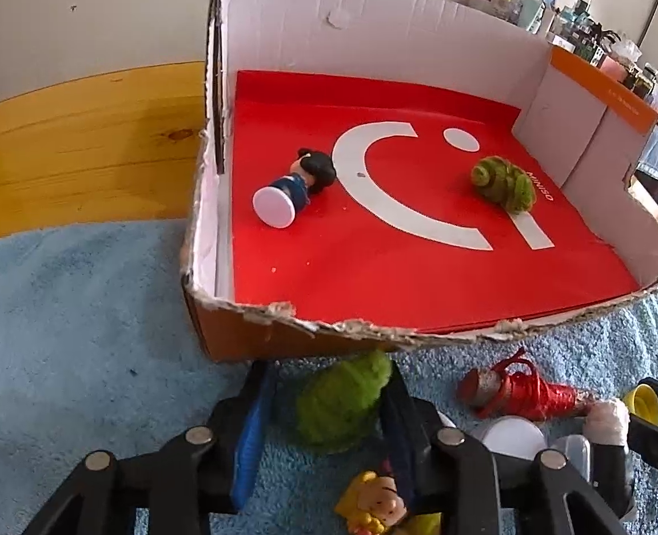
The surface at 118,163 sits 19.4 cm from the camera.
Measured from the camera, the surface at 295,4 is 19.1 cm away.
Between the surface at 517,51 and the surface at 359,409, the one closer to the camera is the surface at 359,409.
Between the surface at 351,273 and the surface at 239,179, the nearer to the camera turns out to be the surface at 351,273.
